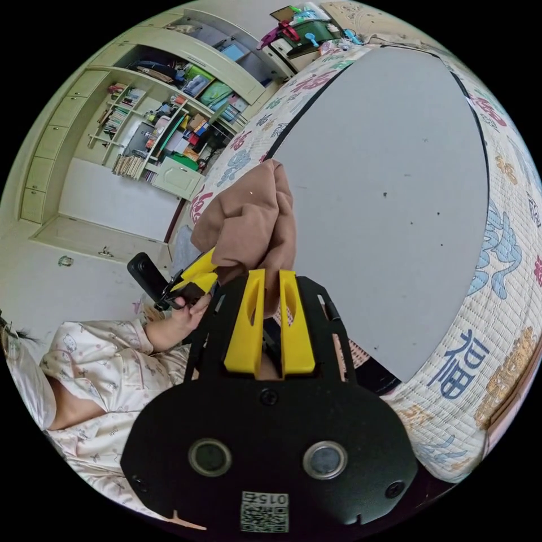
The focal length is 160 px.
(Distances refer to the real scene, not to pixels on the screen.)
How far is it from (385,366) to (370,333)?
0.190 ft

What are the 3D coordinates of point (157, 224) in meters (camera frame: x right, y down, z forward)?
(-2.396, -1.065, 2.861)

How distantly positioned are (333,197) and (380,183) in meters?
0.092

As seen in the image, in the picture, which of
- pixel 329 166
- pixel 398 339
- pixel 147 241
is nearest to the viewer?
pixel 398 339

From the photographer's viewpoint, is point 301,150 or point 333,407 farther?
point 301,150

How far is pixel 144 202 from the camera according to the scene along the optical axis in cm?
240.4

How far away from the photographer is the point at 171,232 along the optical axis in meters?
3.181

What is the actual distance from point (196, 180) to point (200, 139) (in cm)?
83.7

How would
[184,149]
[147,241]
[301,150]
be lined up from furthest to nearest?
[147,241]
[184,149]
[301,150]

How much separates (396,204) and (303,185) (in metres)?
0.194

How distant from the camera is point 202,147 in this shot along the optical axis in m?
2.293

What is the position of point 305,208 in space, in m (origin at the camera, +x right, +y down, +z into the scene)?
(0.075, -0.134, 0.304)

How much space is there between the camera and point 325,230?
0.269m

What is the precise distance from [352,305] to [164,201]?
3714 mm

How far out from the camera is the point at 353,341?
209 mm

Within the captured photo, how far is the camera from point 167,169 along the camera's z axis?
190.0cm

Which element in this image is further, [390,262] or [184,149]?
[184,149]

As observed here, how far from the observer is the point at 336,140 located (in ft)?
0.895

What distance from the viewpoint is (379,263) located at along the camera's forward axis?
0.662 feet

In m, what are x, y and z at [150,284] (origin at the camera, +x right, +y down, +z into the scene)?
(-0.200, 0.019, 0.226)

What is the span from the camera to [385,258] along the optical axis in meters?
0.197

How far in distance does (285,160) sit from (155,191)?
11.027 feet

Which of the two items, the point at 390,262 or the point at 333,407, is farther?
the point at 390,262
